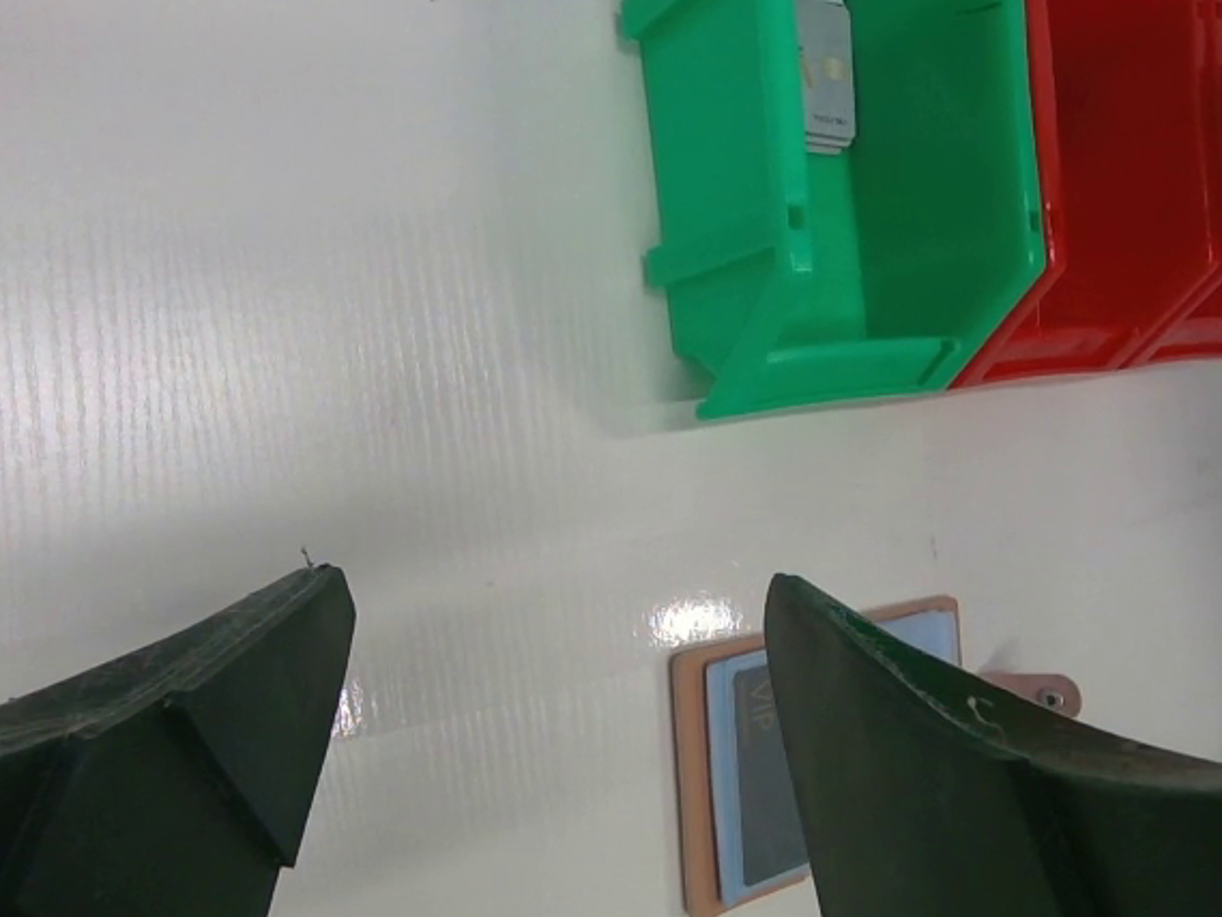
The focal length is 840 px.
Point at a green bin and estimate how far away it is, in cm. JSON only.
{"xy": [918, 280], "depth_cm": 33.4}
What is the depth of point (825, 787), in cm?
11.0
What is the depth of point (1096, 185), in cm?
38.8
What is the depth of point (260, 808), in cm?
10.9
